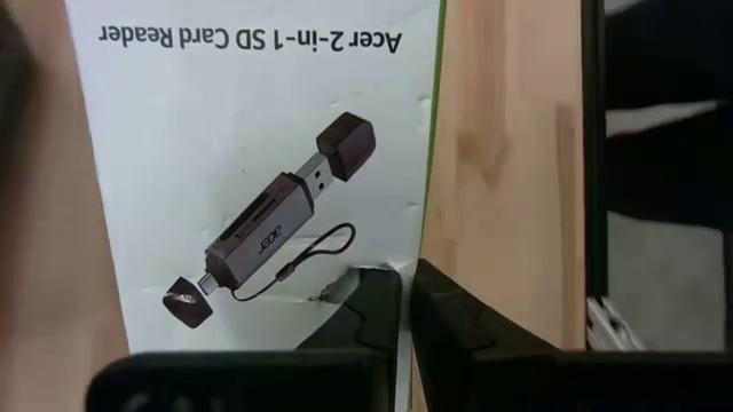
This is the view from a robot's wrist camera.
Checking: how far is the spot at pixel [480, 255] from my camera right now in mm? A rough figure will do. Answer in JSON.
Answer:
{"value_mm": 219}
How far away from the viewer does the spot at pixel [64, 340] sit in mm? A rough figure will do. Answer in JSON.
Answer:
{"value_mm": 154}
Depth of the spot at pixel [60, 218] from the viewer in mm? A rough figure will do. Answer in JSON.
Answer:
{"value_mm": 154}
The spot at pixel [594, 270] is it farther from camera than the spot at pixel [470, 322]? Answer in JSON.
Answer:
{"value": true}
